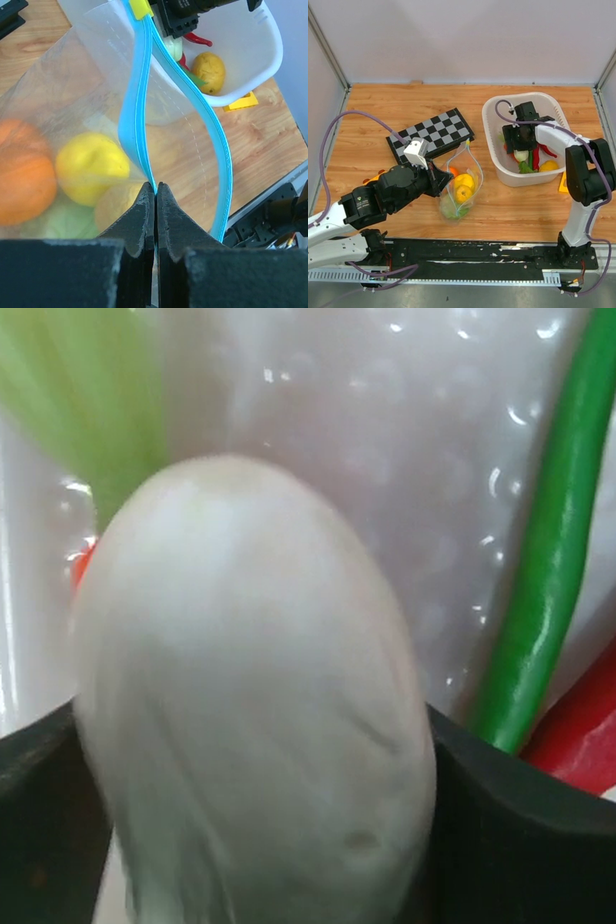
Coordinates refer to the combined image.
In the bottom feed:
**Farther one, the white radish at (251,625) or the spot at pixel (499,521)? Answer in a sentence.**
Comparing how far the white radish at (251,625) and the spot at pixel (499,521) are from the camera, the farther is the spot at pixel (499,521).

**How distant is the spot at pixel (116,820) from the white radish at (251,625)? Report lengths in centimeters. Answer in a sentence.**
Between the white radish at (251,625) and the spot at pixel (116,820), the distance is 4.3cm.

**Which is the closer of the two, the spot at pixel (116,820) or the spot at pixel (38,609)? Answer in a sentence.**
Of the spot at pixel (116,820) and the spot at pixel (38,609), the one in front from the camera's view is the spot at pixel (116,820).

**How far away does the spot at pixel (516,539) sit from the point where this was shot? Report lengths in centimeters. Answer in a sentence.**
From the lens, the spot at pixel (516,539) is about 14.7cm away.

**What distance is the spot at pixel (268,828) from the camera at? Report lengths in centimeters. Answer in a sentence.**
The distance between the lens and the spot at pixel (268,828) is 9.6cm.

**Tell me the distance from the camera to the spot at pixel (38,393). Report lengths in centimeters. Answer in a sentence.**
The camera is separated from the spot at pixel (38,393) by 13.5cm.

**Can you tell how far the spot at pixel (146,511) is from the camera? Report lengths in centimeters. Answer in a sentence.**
The scene depth at the spot at pixel (146,511) is 10.9cm.

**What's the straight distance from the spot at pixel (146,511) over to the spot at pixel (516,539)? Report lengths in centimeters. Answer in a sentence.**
The real-world distance between the spot at pixel (146,511) and the spot at pixel (516,539) is approximately 8.7cm.

